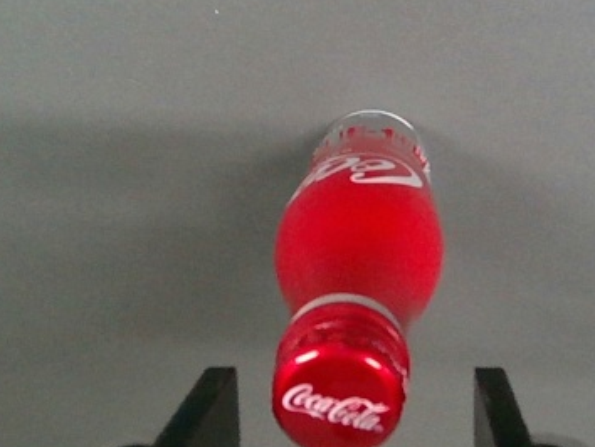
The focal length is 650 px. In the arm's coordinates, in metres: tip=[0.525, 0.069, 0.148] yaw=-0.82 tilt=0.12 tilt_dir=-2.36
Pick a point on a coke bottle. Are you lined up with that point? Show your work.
Coke bottle: pixel (358, 241)
Going straight down, the gripper lands at: (367, 202)
Error right in the image ≈ 0.002 m
Error up in the image ≈ 0.033 m, after correcting for the viewing angle (in raw pixels, the point is below the landing spot)
Image right, in the arm's axes = (cos(yaw), sin(yaw)) = (cos(-0.82), sin(-0.82)) = (0.682, -0.731)
Image up, in the arm's axes = (-sin(yaw), cos(yaw)) = (0.731, 0.682)
Move = error right · image right + error up · image up = 0.002 · (0.682, -0.731) + 0.033 · (0.731, 0.682) = (0.025, 0.021) m
Goal = tip + move = (0.525, 0.069) + (0.025, 0.021) = (0.550, 0.090) m
Distance to move = √(0.025² + 0.021²) = 0.033 m
Lined up (within 0.02 m)? 0.033 ≥ 0.02, so no
